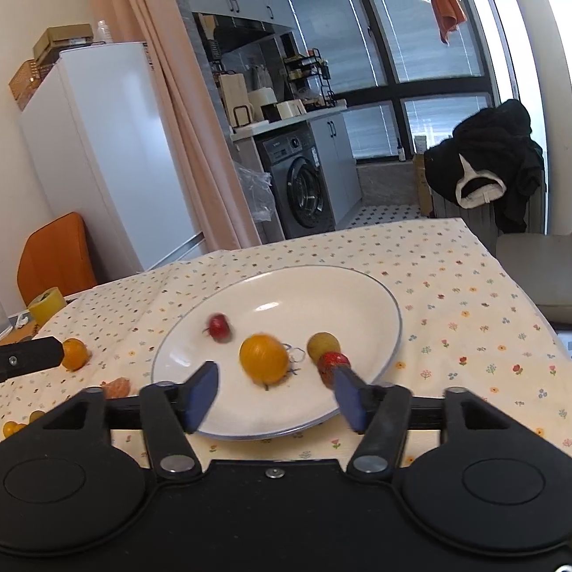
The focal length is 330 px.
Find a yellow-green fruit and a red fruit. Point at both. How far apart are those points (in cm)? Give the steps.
Yellow-green fruit: pixel (322, 342), depth ≈ 24.7 cm
Red fruit: pixel (217, 324), depth ≈ 30.2 cm
Gap across the image ≈ 9.0 cm
Depth gap = 30.2 - 24.7 = 5.5 cm
Straight-line distance = √(gap across the image² + depth gap²) = √(9.0² + 5.5²) = 10.5 cm
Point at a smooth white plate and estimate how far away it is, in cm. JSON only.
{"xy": [291, 304], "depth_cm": 32.5}
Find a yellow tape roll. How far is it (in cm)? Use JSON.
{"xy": [46, 304], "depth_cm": 52.2}
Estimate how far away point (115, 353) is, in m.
0.352
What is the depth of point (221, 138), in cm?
122.3
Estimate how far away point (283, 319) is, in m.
0.315
